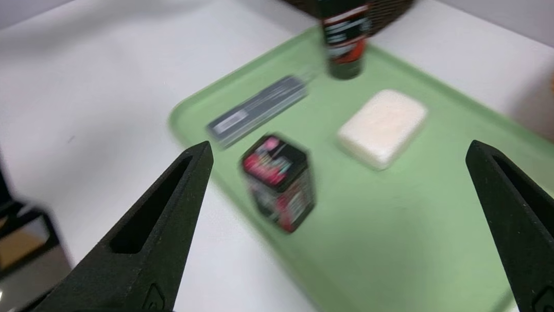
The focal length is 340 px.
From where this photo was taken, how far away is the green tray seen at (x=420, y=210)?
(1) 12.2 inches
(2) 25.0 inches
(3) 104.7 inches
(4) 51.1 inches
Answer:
(1) 12.2 inches
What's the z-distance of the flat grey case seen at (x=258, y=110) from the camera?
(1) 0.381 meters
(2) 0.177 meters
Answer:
(1) 0.381 meters
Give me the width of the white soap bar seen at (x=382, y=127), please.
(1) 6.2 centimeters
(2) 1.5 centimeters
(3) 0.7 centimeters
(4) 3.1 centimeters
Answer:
(1) 6.2 centimeters
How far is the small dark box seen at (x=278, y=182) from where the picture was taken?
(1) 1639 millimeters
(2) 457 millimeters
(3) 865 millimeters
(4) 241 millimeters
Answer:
(4) 241 millimeters
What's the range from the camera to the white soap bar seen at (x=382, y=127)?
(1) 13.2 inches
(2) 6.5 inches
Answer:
(1) 13.2 inches
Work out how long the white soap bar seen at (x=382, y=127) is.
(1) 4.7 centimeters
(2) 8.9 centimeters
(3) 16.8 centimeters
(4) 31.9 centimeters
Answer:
(2) 8.9 centimeters
